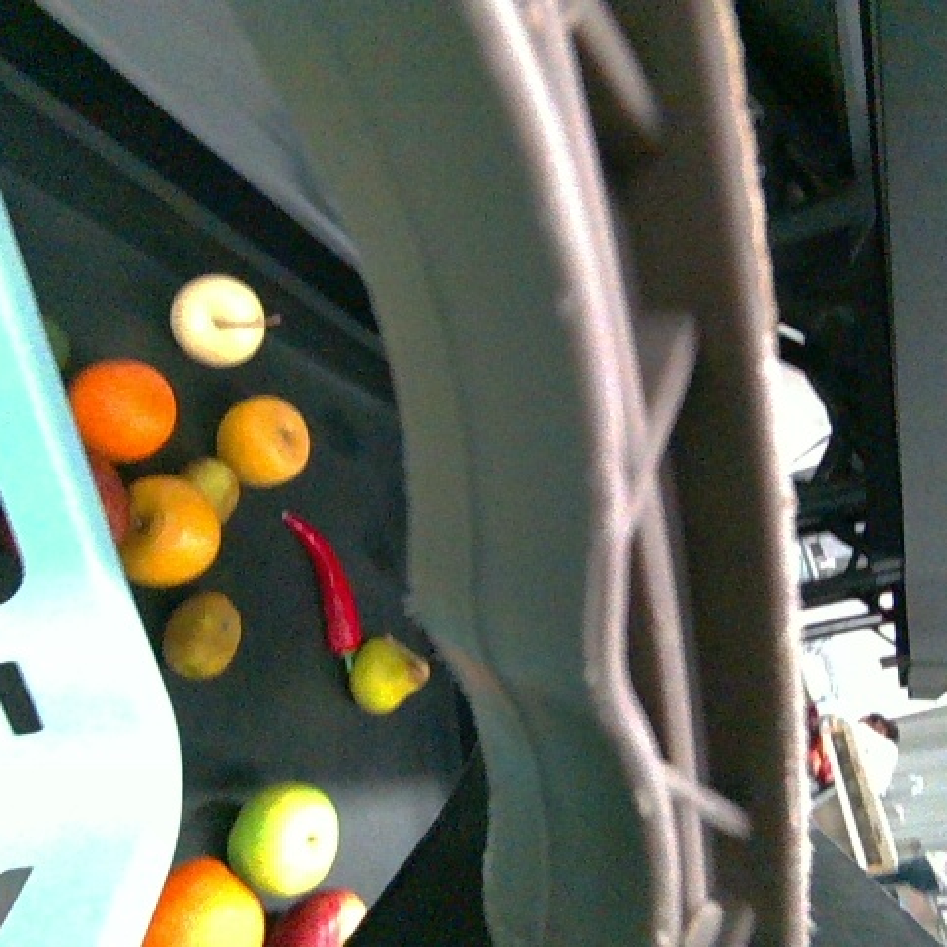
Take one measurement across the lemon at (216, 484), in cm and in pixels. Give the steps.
True span ≈ 4.8 cm
Opposite edges: (195, 459), (236, 508)
Span in the image = sqrt((236 - 195)^2 + (508 - 459)^2) = 64 px
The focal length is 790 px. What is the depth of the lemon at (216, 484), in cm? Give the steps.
Distance = focal length * true span / span in the image = 790 * 4.8 / 64 = 59.2 cm
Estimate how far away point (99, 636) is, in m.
0.201
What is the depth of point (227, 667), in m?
0.588
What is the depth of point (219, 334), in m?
0.616
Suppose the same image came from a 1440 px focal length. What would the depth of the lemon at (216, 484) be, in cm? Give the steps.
Distance = focal length * true span / span in the image = 1440 * 4.8 / 64 = 108.0 cm
